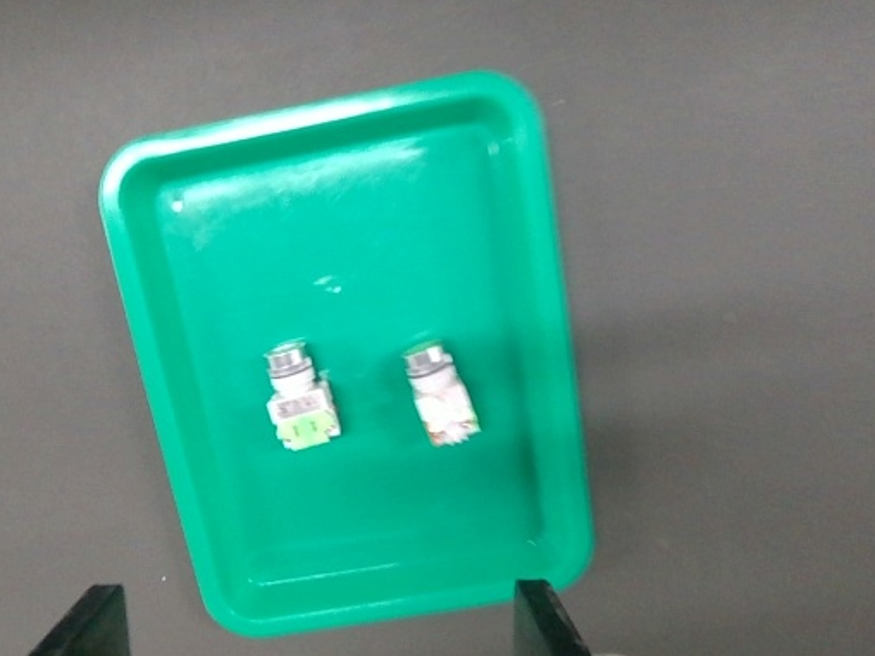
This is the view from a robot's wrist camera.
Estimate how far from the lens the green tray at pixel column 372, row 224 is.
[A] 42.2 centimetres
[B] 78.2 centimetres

[A]

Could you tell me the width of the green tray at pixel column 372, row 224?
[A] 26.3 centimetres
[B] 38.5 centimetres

[A]

